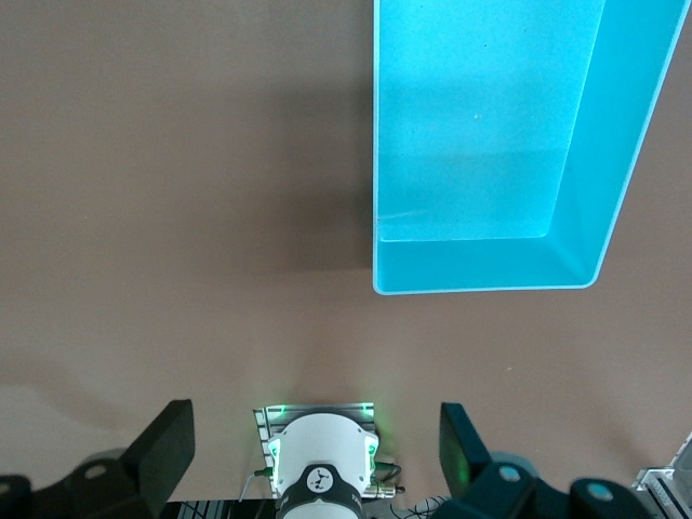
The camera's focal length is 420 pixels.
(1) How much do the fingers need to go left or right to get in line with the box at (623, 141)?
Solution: Right: 27.1 centimetres
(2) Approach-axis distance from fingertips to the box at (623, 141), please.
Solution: 24.1 centimetres
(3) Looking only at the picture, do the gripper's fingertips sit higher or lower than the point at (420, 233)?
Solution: Lower
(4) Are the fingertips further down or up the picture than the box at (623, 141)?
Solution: Down
